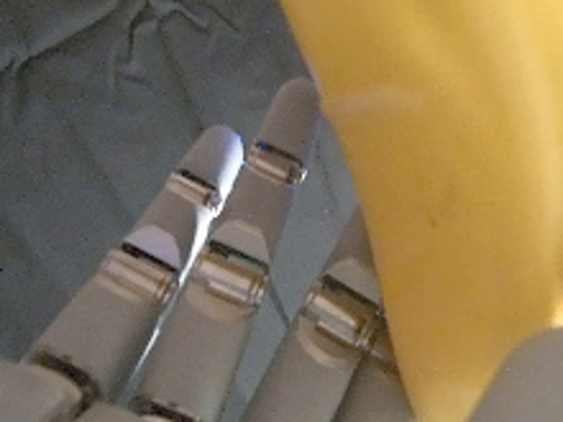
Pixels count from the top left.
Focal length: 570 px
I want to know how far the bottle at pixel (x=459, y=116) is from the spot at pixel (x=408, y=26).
13 mm
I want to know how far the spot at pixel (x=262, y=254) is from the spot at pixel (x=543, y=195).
55 mm
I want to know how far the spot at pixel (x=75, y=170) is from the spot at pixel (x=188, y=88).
122 mm
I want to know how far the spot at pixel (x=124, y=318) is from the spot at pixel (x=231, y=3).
502 mm
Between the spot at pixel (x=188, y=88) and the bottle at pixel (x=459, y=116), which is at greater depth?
the spot at pixel (x=188, y=88)
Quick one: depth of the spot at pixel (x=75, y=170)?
507 mm
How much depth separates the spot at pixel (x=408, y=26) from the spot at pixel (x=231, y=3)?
484 mm
